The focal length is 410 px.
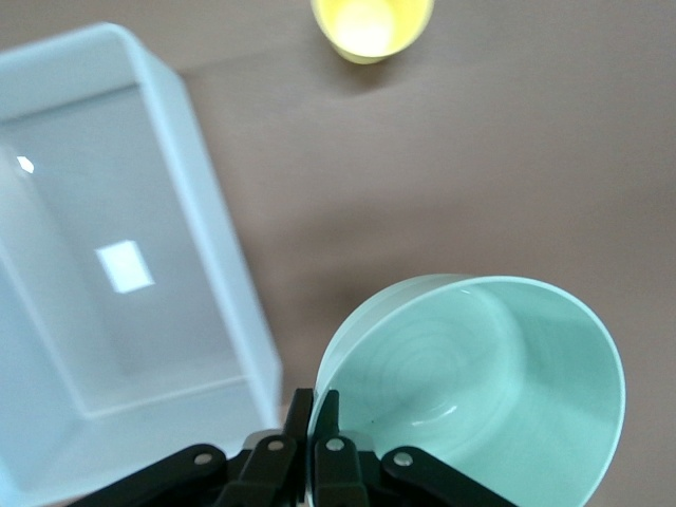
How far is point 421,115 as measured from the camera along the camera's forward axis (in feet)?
1.179

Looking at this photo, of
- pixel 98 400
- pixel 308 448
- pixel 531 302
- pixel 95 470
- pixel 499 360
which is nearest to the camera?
pixel 308 448

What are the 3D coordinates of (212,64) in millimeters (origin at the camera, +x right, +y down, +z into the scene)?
(-109, -164, 345)

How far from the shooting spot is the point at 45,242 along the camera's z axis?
38.4cm

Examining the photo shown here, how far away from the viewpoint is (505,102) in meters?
0.358

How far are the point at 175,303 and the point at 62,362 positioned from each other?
142 mm

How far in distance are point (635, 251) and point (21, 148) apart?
1.904 ft

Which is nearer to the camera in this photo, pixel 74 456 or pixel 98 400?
pixel 74 456

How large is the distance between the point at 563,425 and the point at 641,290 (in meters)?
0.321

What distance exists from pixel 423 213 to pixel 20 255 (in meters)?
0.385

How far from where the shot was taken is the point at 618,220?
0.390 meters

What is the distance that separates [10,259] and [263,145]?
10.58 inches

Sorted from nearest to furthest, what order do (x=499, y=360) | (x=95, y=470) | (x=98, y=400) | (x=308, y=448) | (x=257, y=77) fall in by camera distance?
(x=308, y=448) < (x=499, y=360) < (x=257, y=77) < (x=95, y=470) < (x=98, y=400)

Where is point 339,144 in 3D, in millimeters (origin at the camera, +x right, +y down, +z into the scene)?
(-2, -102, 365)

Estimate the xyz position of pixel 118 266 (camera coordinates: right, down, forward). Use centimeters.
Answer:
(-21.4, 0.8, 39.2)

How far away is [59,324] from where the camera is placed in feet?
1.341

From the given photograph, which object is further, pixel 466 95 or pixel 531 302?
pixel 466 95

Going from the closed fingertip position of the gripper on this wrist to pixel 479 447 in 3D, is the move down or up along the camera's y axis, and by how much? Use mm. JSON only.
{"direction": "down", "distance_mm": 27}

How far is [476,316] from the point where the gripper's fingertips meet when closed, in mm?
85

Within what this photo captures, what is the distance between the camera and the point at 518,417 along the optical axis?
0.618 feet

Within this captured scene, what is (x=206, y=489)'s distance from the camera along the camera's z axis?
105 mm

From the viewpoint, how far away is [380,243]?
393 mm

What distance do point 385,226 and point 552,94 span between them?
187 millimetres

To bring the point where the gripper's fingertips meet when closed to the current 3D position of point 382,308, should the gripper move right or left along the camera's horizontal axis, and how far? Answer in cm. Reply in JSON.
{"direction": "right", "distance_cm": 2.6}

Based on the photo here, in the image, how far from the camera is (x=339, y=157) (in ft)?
1.210

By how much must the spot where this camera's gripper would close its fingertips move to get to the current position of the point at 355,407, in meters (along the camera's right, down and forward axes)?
(0.017, 0.007, 0.026)
